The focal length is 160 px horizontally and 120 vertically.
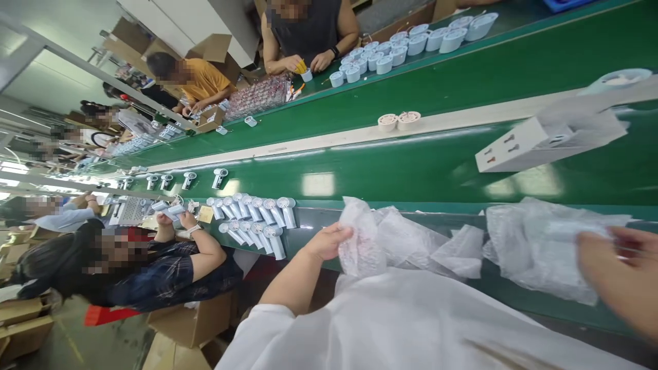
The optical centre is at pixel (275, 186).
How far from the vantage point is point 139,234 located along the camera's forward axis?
1.21 meters

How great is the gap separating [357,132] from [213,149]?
1231 millimetres

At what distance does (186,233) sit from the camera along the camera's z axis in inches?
36.93

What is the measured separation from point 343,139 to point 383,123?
14.2cm

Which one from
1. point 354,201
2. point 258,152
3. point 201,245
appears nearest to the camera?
point 354,201

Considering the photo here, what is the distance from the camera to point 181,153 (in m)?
1.73

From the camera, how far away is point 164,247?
81.1 centimetres

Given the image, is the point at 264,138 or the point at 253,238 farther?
the point at 264,138

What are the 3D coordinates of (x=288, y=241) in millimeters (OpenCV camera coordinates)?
(52, 299, 666)

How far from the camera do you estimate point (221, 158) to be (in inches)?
39.81

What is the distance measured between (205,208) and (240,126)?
2.484 feet

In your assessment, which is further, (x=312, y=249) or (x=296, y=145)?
(x=296, y=145)

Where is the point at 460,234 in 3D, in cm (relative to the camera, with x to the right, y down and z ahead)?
(41.7, 14.5, 36.6)

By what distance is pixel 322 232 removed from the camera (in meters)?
0.37

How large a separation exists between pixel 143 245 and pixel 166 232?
30.0 cm

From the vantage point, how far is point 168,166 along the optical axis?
4.377ft

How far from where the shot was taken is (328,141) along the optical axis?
0.68 metres

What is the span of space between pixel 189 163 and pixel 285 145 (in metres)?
0.78

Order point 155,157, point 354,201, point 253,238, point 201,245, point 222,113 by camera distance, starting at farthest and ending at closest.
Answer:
point 155,157 > point 222,113 > point 201,245 > point 253,238 > point 354,201

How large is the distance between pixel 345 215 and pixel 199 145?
1523 millimetres

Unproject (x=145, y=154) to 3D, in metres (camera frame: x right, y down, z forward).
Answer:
(-1.629, -0.516, 2.018)

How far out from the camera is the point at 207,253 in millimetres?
711

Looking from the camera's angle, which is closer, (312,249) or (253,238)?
(312,249)
